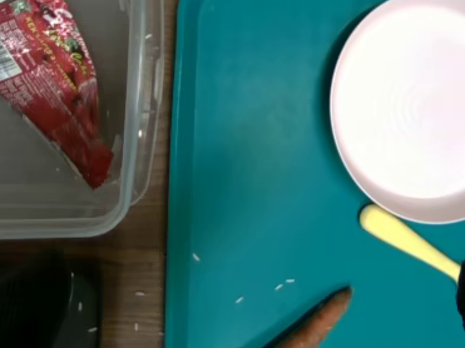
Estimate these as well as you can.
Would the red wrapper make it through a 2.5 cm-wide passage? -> Nope
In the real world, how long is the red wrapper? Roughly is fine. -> Best guess, 13 cm.
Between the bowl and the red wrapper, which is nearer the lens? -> The red wrapper is closer.
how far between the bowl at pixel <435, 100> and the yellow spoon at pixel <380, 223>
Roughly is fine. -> Somewhere around 11 cm.
